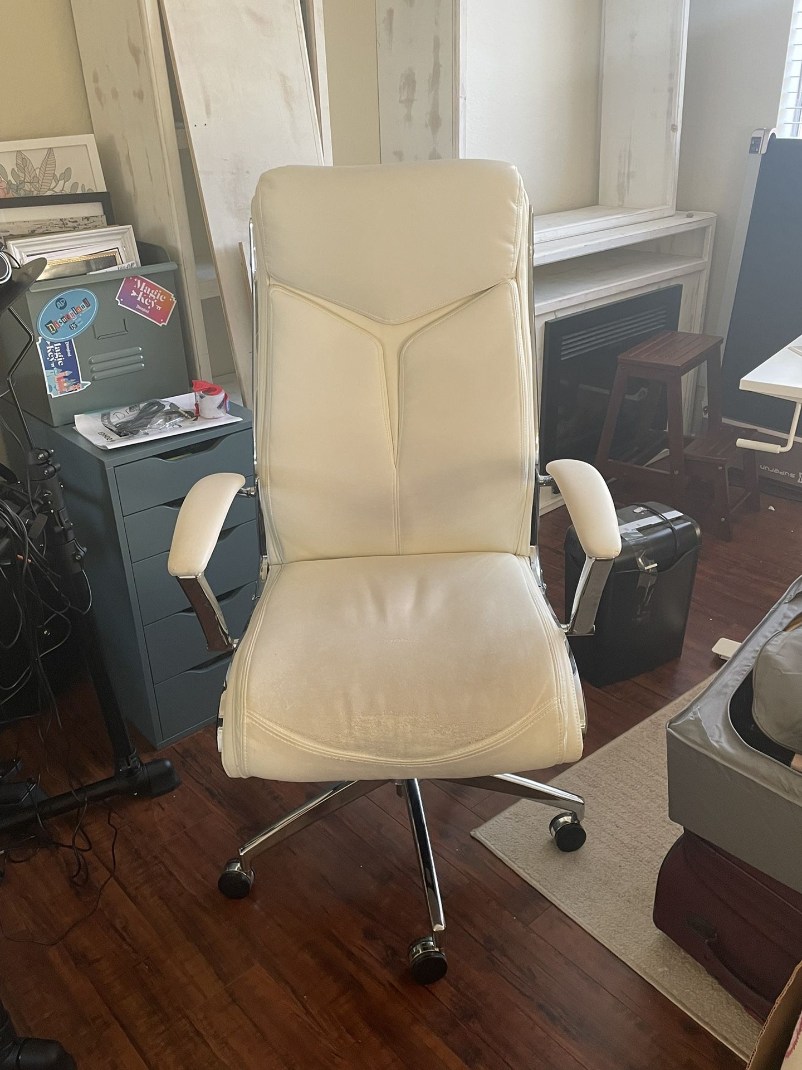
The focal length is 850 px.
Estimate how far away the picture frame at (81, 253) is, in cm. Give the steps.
Opposite edges: (15, 258), (136, 242)
Actual size ~ 24.6 cm
Apparent size = sqrt((136 - 15)**2 + (258 - 242)**2) = 122 px
Distance from the camera = focal length * actual size / apparent size = 850 * 24.6 / 122 = 171.4 cm
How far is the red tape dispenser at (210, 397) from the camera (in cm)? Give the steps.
Opposite edges: (209, 382), (209, 419)
Actual size ~ 7.6 cm
Apparent size = 419 - 382 = 37 px
Distance from the camera = focal length * actual size / apparent size = 850 * 7.6 / 37 = 174.6 cm
